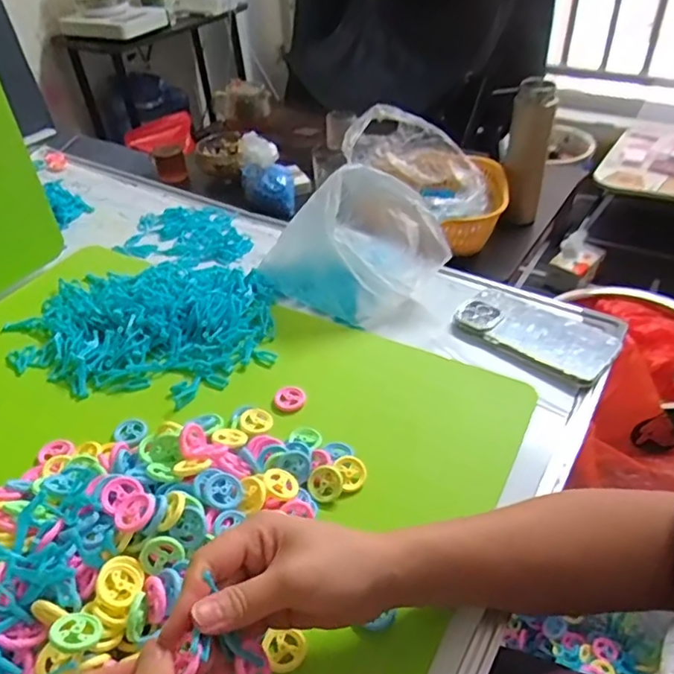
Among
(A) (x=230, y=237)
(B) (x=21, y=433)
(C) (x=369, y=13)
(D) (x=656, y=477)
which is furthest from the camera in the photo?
(C) (x=369, y=13)

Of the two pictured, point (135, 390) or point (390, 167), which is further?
point (390, 167)

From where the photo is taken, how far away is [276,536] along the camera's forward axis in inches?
13.22

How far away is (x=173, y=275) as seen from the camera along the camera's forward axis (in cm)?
68.6

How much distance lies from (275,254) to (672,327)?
0.843 m

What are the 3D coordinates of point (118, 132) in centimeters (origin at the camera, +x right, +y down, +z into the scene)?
(-60.6, -56.1, 166.1)

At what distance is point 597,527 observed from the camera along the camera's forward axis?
37.5 centimetres

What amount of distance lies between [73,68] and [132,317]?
123.9cm

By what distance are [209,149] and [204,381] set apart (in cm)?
68.1

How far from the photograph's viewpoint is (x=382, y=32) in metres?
1.625

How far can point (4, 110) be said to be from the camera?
0.626 m

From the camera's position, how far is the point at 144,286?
65.2 centimetres

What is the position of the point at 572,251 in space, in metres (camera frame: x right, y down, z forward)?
(0.562, -0.202, 1.399)

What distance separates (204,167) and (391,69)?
0.760 metres

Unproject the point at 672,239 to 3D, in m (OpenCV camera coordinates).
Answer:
(1.040, -0.298, 1.813)

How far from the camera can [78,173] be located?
2.996 ft

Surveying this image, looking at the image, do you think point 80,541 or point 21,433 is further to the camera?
point 21,433

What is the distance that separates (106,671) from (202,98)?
2.015 m

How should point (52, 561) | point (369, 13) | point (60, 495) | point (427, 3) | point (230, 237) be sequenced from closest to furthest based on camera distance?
point (52, 561) → point (60, 495) → point (230, 237) → point (427, 3) → point (369, 13)

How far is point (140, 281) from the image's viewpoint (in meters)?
0.666

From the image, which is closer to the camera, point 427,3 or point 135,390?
point 135,390

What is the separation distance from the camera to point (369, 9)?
1.655 metres

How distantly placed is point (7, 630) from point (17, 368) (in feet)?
0.988
